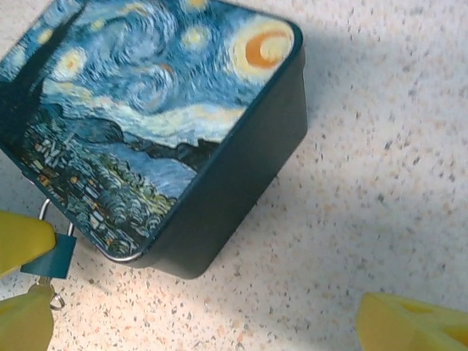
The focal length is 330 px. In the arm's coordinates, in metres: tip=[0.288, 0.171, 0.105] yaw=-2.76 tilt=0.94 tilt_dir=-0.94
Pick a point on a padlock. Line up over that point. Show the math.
Padlock: pixel (54, 256)
Spot straight below the gripper: (261, 324)
Offset right in the image ≈ -0.103 m
Offset up in the image ≈ 0.035 m
Image right, in the arm's axes = (cos(yaw), sin(yaw)) = (cos(-2.76), sin(-2.76)) = (-0.928, -0.372)
Image up, in the arm's axes = (-sin(yaw), cos(yaw)) = (0.372, -0.928)
Move = offset right · image right + offset up · image up = -0.103 · (-0.928, -0.372) + 0.035 · (0.372, -0.928) = (0.109, 0.006) m
New position = tip + move = (0.288, 0.171) + (0.109, 0.006) = (0.397, 0.177) m
Length of the move = √(0.109² + 0.006²) = 0.109 m
Lined up before moving (within 0.02 m)? 0.109 ≥ 0.02, so no
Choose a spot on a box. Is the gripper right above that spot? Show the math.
Box: pixel (147, 116)
Spot straight below the gripper: (261, 324)
Offset right in the image ≈ -0.031 m
Offset up in the image ≈ 0.086 m
Image right, in the arm's axes = (cos(yaw), sin(yaw)) = (cos(-2.76), sin(-2.76)) = (-0.928, -0.372)
Image up, in the arm's axes = (-sin(yaw), cos(yaw)) = (0.372, -0.928)
Move = offset right · image right + offset up · image up = -0.031 · (-0.928, -0.372) + 0.086 · (0.372, -0.928) = (0.061, -0.068) m
New position = tip + move = (0.288, 0.171) + (0.061, -0.068) = (0.349, 0.103) m
Length of the move = √(0.061² + (-0.068)²) = 0.091 m
Lined up (within 0.02 m)? 0.091 ≥ 0.02, so no
